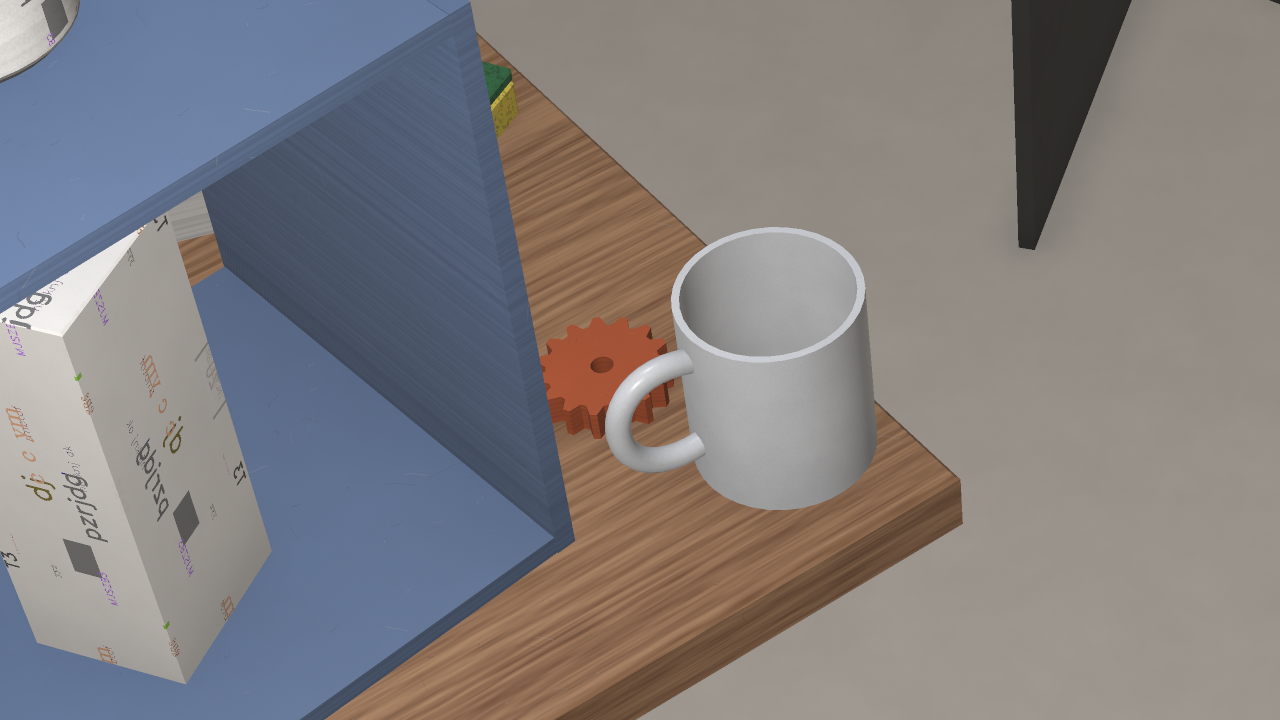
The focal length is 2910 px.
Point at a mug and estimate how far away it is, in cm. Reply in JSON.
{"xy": [770, 404], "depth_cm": 108.2}
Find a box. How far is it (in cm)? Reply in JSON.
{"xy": [122, 464], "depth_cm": 100.8}
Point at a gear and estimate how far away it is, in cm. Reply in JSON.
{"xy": [598, 373], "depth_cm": 116.8}
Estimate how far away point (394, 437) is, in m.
1.16
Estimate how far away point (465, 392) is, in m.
1.11
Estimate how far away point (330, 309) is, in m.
1.17
